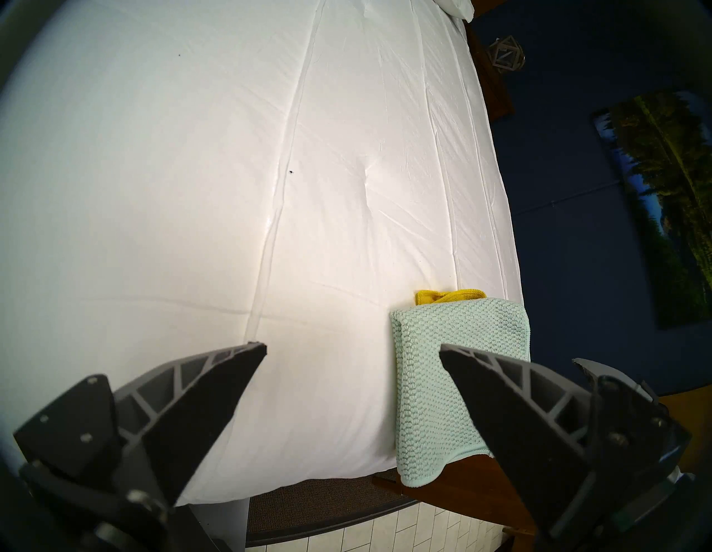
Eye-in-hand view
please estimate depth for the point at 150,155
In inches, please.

4.3 inches, roughly.

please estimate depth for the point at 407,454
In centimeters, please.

Depth: 18.7 centimeters.

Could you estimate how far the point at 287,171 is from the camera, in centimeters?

Estimated at 18.1 centimeters.

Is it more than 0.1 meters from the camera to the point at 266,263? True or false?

True.

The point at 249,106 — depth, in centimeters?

Roughly 16.9 centimeters.

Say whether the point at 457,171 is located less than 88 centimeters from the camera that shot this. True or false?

True.

